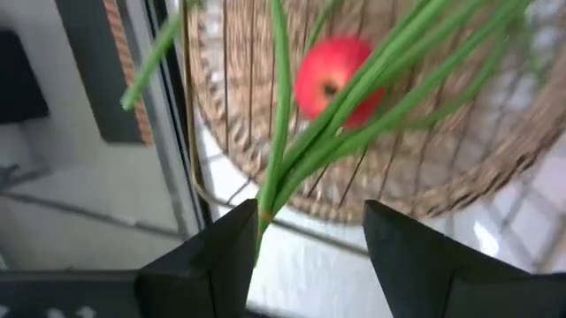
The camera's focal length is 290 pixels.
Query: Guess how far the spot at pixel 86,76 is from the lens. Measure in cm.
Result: 170.9
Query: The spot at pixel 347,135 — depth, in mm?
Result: 189
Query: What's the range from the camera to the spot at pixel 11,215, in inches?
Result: 115.0
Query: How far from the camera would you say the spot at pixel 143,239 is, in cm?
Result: 202.9
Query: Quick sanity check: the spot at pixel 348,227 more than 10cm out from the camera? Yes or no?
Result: Yes.
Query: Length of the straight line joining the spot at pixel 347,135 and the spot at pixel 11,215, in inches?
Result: 157.6
